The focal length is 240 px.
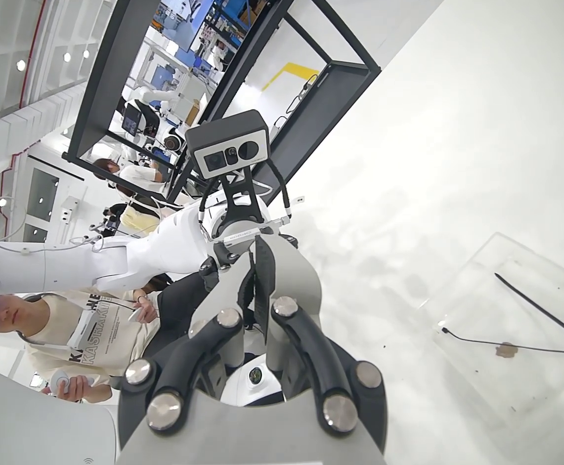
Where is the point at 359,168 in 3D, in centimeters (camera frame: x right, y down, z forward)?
(11.5, -9.2, 36.7)

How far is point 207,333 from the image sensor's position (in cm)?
7.3

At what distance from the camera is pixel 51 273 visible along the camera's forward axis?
1.152ft

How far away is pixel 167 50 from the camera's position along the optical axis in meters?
3.271

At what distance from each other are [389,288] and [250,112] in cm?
22.6

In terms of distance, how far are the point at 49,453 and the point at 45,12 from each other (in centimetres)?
477.7

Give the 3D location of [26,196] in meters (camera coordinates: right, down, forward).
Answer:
(-3.404, -0.476, 2.774)

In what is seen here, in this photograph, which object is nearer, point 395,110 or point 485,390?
point 485,390

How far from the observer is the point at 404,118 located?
340mm

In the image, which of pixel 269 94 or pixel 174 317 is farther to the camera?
pixel 269 94

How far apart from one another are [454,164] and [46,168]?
4.166m

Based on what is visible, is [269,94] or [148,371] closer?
[148,371]

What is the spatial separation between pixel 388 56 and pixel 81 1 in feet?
14.527

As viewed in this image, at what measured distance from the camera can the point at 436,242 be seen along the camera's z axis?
0.819 feet

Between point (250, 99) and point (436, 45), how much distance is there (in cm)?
315.5

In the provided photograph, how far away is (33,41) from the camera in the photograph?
260.3cm

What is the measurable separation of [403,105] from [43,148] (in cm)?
413.3

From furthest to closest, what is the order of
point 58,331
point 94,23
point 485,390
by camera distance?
point 94,23 → point 58,331 → point 485,390

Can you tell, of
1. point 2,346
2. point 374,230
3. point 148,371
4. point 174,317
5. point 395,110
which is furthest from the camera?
point 2,346

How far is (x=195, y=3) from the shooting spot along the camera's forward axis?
3068 millimetres

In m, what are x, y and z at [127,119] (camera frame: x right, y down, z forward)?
(-0.981, -0.712, 1.422)

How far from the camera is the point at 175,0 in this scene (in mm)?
3015

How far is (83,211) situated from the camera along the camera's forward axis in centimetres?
286.5
